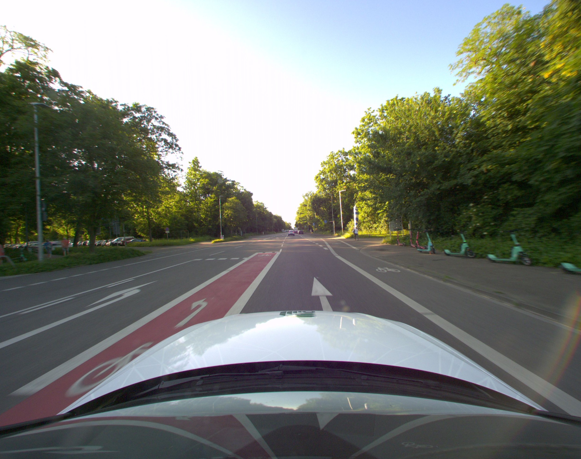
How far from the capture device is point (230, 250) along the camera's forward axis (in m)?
17.7

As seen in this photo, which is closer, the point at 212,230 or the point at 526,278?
the point at 526,278

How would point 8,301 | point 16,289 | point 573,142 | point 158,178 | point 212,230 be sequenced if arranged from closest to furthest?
point 8,301
point 573,142
point 16,289
point 158,178
point 212,230

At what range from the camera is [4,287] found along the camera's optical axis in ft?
24.1

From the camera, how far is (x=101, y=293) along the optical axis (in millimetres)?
5720

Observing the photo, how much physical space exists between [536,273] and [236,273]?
885 cm

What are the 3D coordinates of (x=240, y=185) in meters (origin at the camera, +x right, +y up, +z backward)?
(-19.83, 15.37, -79.41)

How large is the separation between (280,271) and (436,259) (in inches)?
257

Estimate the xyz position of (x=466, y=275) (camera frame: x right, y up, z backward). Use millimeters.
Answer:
(4938, -1340, -6247)

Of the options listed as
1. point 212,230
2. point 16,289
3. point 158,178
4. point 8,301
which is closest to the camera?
point 8,301

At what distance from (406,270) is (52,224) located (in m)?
36.3

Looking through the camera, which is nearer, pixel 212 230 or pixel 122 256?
pixel 122 256

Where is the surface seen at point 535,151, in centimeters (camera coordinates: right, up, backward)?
(687, 216, -620)

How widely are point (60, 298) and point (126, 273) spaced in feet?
12.0

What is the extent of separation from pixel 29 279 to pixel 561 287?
673 inches

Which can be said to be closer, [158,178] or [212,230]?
[158,178]

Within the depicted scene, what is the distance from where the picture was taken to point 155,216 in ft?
140

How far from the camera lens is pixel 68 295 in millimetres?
5566

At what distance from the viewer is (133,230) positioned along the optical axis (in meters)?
59.9

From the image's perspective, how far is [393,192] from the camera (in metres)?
12.8

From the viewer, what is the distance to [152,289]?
237 inches

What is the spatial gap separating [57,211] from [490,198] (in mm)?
26163

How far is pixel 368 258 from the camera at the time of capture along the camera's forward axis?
1086 centimetres
